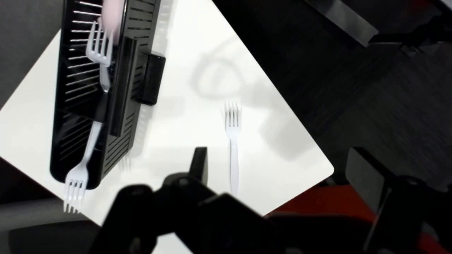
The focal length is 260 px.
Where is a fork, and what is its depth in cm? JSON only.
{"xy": [233, 112], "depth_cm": 40.3}
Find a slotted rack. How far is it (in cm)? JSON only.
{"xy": [82, 100], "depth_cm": 32.0}
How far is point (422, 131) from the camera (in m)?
1.107
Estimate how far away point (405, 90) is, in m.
1.047
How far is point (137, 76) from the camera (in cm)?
33.1
